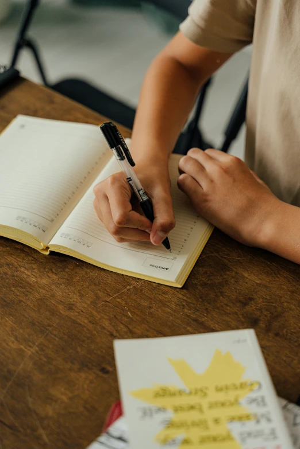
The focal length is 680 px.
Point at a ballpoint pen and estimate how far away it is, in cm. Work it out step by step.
Pixel: (129, 170)
Opposite edges: (106, 123), (170, 251)
Size in pixels = √((170 − 106)² + (251 − 123)²) = 143 px
True size ≈ 12.7 cm
Distance from the camera = focal length × true size / size in pixels = 680 × 12.7 / 143 = 60.4 cm
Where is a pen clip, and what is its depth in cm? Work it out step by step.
Pixel: (126, 149)
Opposite edges: (116, 128), (133, 166)
Size in pixels = √((133 − 116)² + (166 − 128)²) = 42 px
True size ≈ 3.7 cm
Distance from the camera = focal length × true size / size in pixels = 680 × 3.7 / 42 = 59.9 cm
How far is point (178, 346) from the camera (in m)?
0.523
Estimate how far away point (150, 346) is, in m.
0.522
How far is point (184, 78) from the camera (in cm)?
75.0
